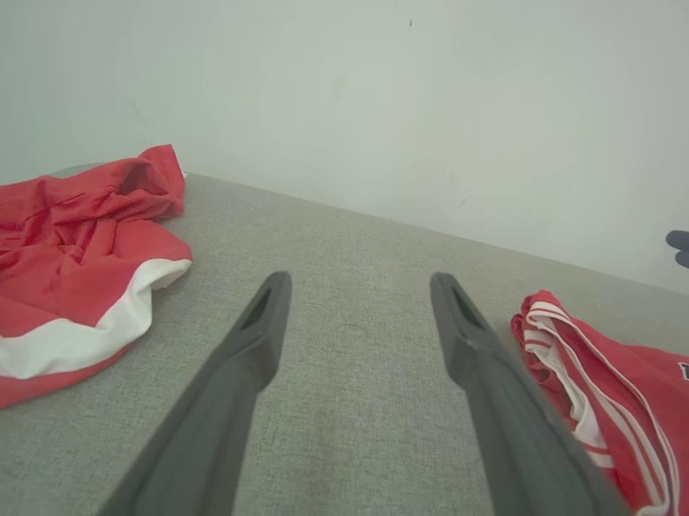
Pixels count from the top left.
What is the distance between the camera and the jersey at <663, 401>? A rough figure will do. Reply in plain English.
Maybe 222 mm.
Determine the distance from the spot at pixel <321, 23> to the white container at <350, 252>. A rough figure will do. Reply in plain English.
I can't tell, because I don't see any white container.
Which is further into the scene, the spot at pixel <476, 210> or the spot at pixel <268, 330>? Reply in plain English.
The spot at pixel <476, 210> is the more distant one.
Can you estimate how far the spot at pixel <62, 54> is from the spot at pixel <321, 421>? A rough figure will do. Reply in plain English.
I get 697 mm.
